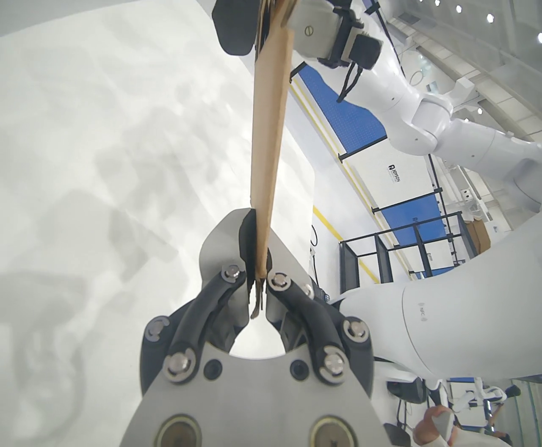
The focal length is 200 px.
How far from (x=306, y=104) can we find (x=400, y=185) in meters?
2.02

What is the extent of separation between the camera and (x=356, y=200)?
316.9cm

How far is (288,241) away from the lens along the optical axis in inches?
18.39

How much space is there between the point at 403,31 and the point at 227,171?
6407mm

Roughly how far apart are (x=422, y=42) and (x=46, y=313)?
21.825ft

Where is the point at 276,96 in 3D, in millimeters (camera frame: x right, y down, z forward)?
(6, -46, 70)

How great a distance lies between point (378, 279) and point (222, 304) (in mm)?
3324

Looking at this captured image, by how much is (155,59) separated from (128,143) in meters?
0.18

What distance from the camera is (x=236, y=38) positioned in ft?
0.60

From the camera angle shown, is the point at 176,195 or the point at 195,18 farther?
the point at 195,18

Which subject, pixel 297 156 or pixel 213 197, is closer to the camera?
pixel 213 197

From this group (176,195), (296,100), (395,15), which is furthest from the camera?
(395,15)

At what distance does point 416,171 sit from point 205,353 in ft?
12.91

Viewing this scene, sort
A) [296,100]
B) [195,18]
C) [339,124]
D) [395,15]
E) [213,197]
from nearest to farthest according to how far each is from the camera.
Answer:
1. [213,197]
2. [195,18]
3. [296,100]
4. [339,124]
5. [395,15]

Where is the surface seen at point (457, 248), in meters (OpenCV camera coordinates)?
(3.562, 0.392, 3.444)

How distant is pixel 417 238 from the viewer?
169.8 centimetres

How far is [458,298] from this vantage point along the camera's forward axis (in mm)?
365

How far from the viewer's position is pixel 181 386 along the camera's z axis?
0.05 m

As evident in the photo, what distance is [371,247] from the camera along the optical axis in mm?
2826

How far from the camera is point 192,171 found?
1.003 ft

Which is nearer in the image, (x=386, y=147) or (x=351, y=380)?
(x=351, y=380)

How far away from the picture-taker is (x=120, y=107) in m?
0.24

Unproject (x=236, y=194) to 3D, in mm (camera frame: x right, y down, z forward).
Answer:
(-41, -59, 369)
